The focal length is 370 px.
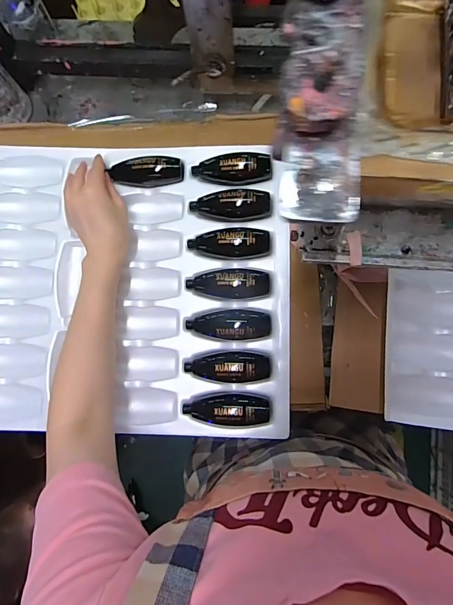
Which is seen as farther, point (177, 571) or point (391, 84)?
point (177, 571)

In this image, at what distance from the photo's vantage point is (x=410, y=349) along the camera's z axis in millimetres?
437

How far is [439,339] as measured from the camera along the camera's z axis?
0.443 meters

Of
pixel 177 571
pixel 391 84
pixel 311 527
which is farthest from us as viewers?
pixel 311 527

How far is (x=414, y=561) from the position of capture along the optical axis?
0.242 meters

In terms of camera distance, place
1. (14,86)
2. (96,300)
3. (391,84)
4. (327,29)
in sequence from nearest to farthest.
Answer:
(327,29)
(391,84)
(96,300)
(14,86)

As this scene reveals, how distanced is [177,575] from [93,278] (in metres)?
0.311

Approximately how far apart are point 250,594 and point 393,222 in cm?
25.5

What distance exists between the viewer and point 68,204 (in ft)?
1.529

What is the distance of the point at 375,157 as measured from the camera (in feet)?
0.578

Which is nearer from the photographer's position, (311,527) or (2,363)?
(311,527)

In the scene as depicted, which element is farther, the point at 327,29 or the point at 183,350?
the point at 183,350

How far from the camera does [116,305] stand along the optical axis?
0.456 m

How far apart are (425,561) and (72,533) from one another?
23.9 cm

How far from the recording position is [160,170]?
53.5cm

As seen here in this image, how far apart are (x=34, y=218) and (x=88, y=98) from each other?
207 mm

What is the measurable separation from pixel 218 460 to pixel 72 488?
1.056 feet

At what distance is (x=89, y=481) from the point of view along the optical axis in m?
0.302

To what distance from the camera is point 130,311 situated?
0.478 meters

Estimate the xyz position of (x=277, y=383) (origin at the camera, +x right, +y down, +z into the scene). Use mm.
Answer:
(61, 97, 447)

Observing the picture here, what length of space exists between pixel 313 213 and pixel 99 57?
19.11 inches

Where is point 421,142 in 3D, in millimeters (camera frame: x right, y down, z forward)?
(91, -74, 172)

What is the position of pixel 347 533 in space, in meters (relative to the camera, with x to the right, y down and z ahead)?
(0.087, 0.166, 0.265)
